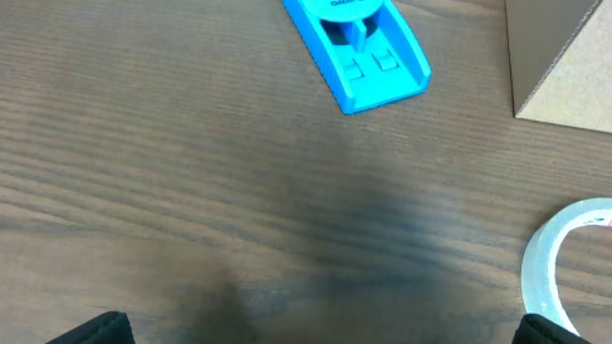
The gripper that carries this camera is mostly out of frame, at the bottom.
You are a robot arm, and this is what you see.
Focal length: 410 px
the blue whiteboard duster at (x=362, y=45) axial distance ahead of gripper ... 17.8 centimeters
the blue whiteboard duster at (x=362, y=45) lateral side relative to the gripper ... right
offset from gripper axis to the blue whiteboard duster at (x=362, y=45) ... right: 2.5 centimeters and up: 4.4 centimeters
